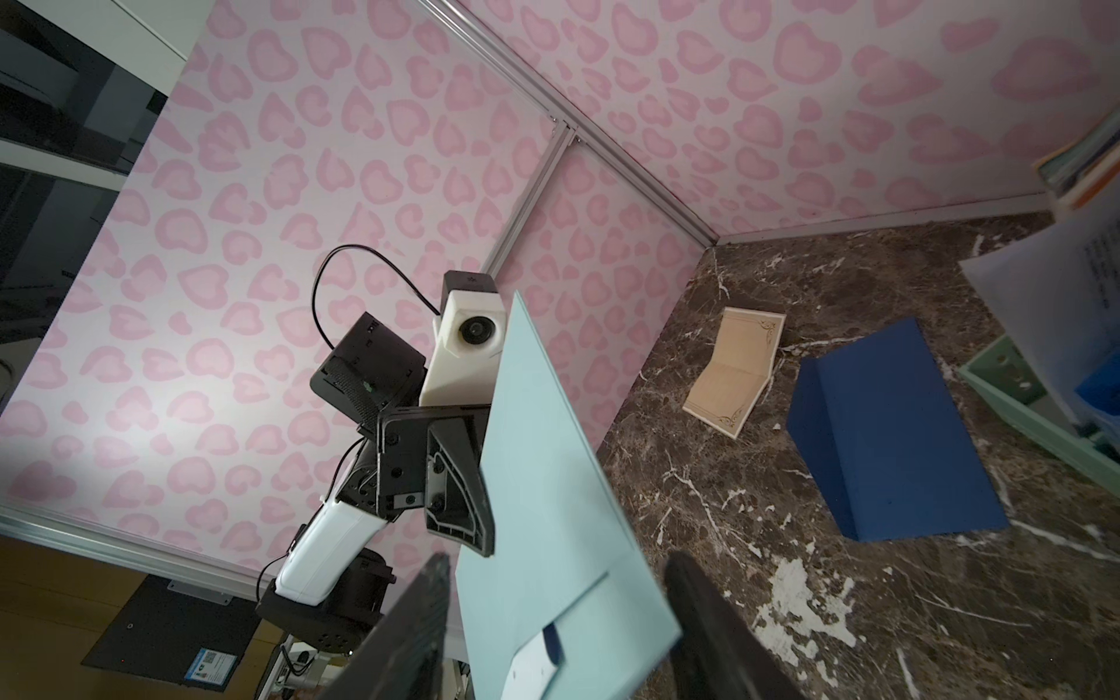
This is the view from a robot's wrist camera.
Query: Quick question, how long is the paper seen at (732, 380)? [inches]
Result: Roughly 7.2 inches at its longest.
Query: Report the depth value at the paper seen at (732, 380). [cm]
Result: The camera is 62.9 centimeters from the paper seen at (732, 380).
